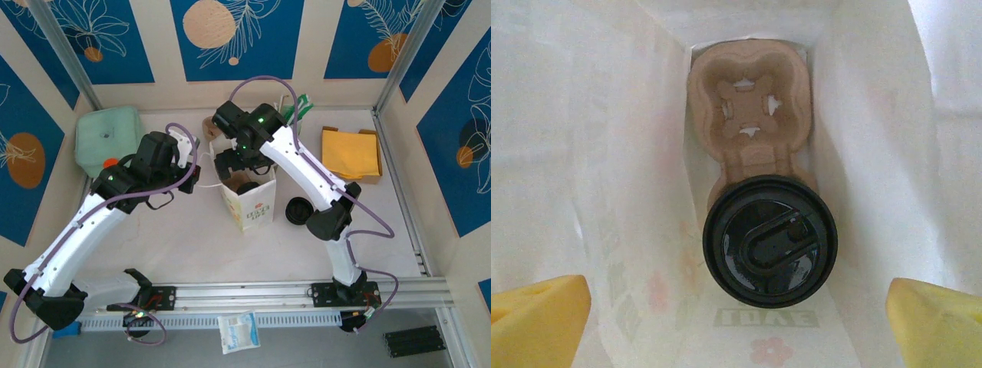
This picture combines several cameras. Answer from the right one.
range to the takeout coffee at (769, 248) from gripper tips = 10 centimeters
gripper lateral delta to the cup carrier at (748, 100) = 1 centimeter to the right
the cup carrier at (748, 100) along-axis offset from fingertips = 24 centimeters
